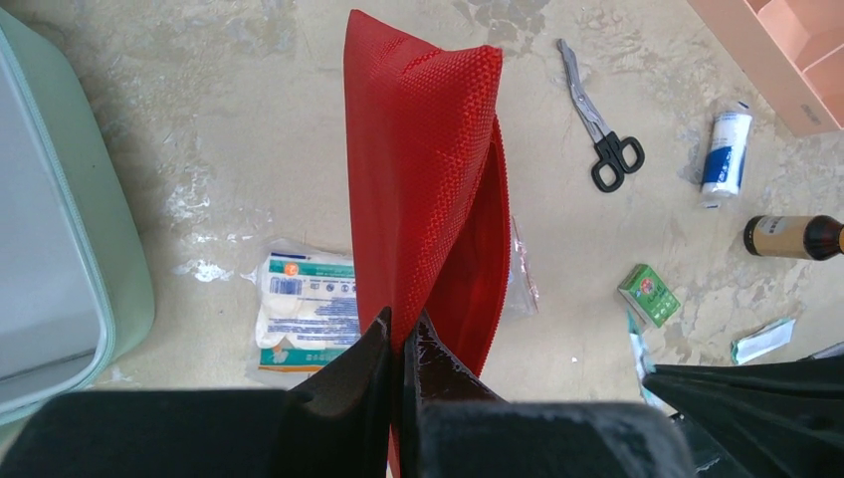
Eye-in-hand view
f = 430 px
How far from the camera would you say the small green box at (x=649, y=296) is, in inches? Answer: 16.1 inches
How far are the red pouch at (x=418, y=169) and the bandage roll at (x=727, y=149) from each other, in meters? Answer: 0.448 meters
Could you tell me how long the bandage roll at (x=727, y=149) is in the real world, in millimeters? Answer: 86 millimeters
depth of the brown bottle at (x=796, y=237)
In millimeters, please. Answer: 415 millimeters
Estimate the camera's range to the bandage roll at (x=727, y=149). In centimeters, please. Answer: 42.1 centimeters
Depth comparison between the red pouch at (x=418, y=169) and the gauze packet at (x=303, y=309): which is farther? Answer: The gauze packet
